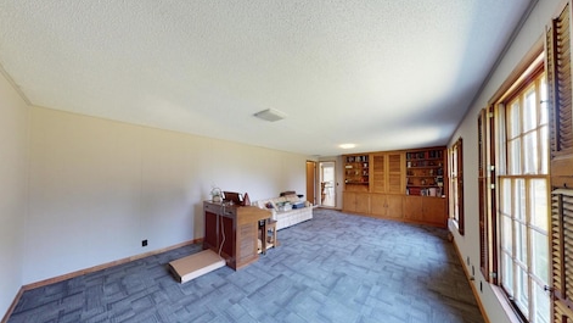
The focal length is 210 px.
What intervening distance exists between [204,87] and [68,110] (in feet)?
7.67

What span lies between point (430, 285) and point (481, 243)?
0.91 metres

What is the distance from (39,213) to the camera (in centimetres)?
308

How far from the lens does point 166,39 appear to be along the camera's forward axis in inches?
62.8

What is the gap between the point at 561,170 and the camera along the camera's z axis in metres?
0.70

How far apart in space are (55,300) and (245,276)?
2.09 meters

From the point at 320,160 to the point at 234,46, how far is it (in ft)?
22.5

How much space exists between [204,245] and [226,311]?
2.02m

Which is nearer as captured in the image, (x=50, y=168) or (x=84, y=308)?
(x=84, y=308)

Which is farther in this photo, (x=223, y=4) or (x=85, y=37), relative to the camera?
(x=85, y=37)

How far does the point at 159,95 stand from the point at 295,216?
420 cm

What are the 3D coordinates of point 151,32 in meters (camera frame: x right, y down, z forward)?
(-0.85, -0.83, 1.54)

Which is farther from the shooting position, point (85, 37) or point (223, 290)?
point (223, 290)

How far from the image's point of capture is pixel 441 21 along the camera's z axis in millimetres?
1239

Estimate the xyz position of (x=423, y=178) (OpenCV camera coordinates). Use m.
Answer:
(4.11, 0.53, 5.66)

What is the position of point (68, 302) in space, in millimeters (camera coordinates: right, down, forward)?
(-2401, 1615, 2554)

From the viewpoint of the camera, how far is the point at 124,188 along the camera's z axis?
369 cm

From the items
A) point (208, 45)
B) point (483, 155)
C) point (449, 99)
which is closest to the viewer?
point (208, 45)

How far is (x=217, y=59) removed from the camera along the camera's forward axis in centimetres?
178

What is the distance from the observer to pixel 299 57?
1.70 meters

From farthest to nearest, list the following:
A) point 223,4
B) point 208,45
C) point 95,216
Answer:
point 95,216
point 208,45
point 223,4

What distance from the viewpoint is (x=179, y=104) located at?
2807 mm

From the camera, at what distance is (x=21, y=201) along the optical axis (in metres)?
2.82
